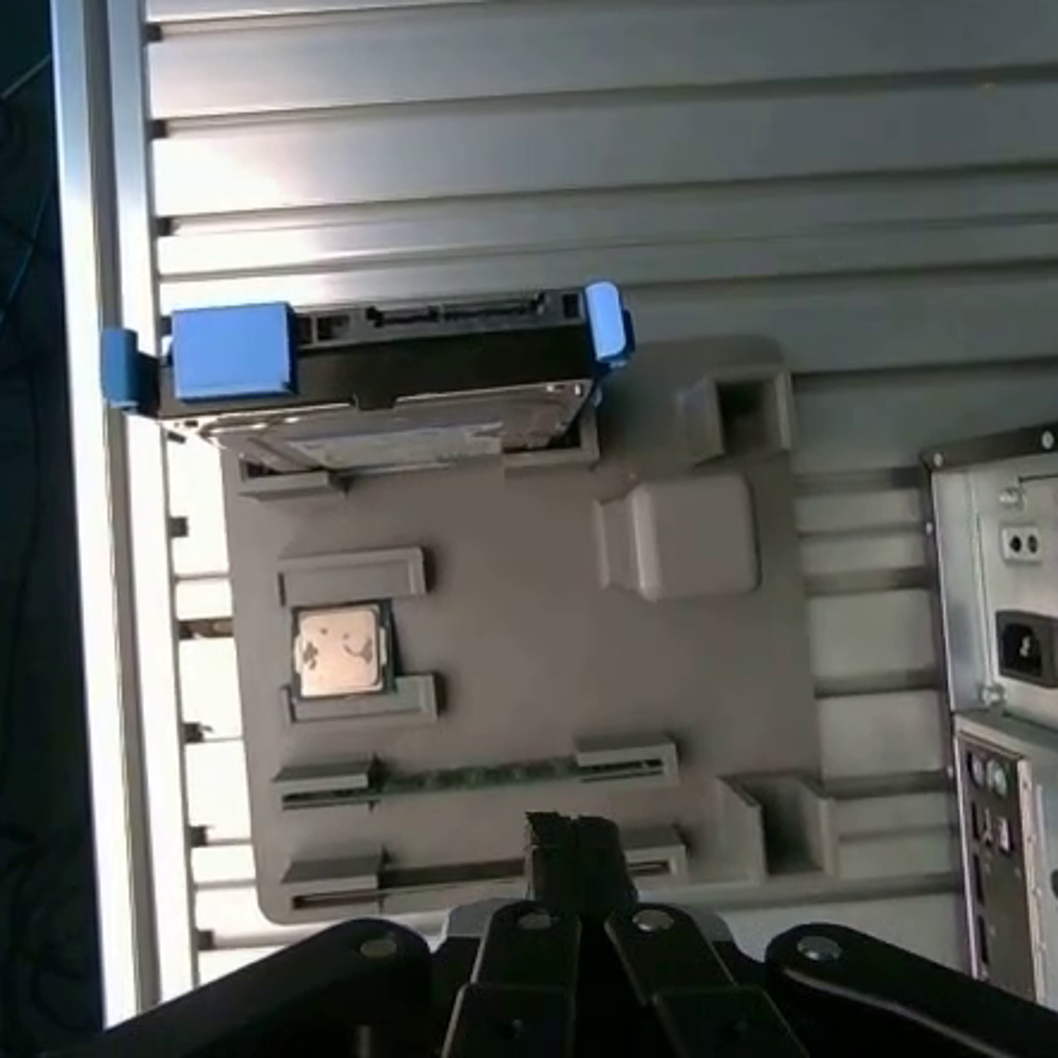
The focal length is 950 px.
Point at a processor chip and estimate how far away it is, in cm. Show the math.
Pixel: (342, 641)
Edge pixels: (296, 655), (386, 647)
Size in pixels = √((386 - 296)² + (655 - 647)²) = 90 px
True size ≈ 3.3 cm
Depth = focal length · true size / size in pixels = 950 · 3.3 / 90 = 34.8 cm
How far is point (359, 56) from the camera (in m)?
0.376
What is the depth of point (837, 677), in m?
0.368
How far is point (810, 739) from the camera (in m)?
0.360
